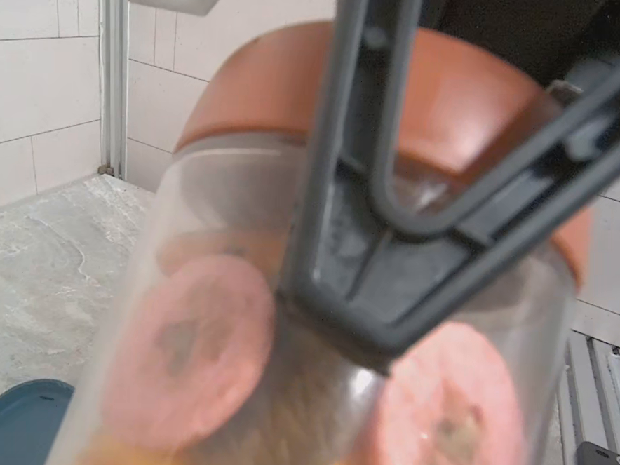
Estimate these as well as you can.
**Taking depth into account, what's the distance between the point at x=2, y=419 and the point at x=96, y=60? (in centimetres) Just the number.**
55.3

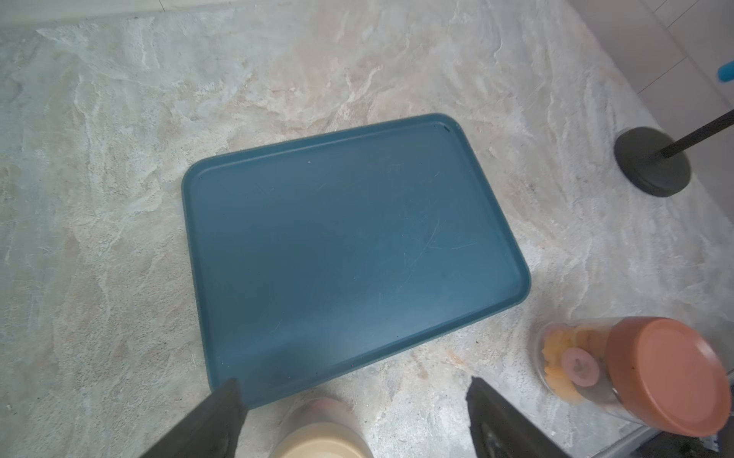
**Taking depth into account, what's the distance between the point at x=215, y=349 and the point at x=110, y=71? (in centimetres) Just the number.**
36.5

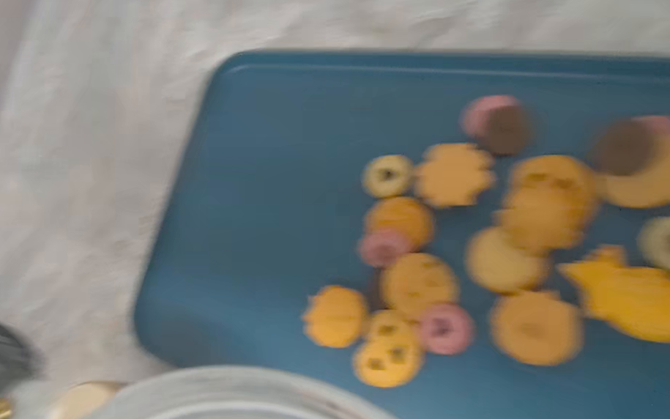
**Taking depth into account, what's the distance between the point at x=551, y=251 and the cookies @ x=533, y=245? (in centimetres) Just the number.**
1.3

